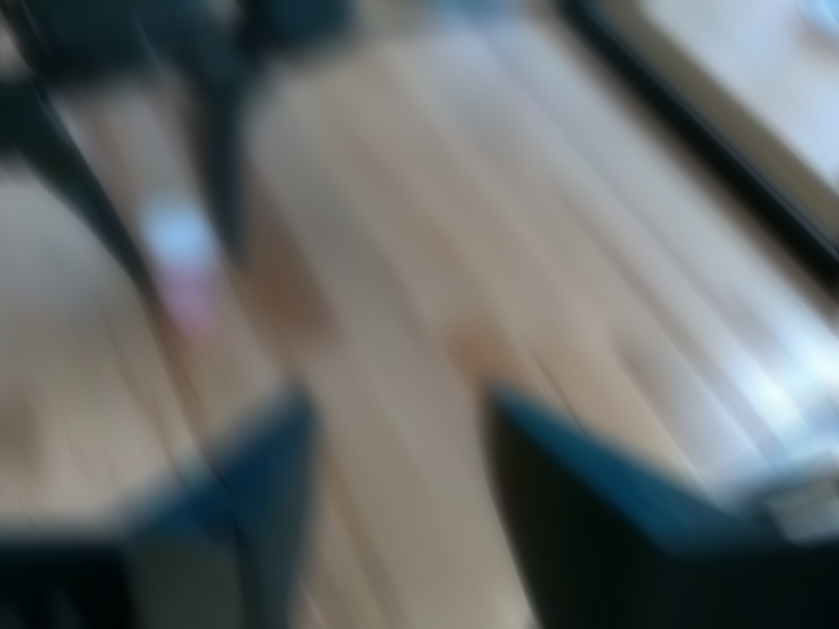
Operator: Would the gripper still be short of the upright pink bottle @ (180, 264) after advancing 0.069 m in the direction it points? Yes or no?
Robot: Yes
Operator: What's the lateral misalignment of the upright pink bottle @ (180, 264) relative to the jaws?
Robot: Left 0.082 m
